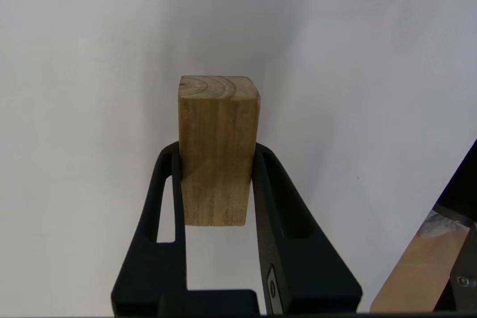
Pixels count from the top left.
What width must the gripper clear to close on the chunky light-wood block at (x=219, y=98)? 0.028 metres
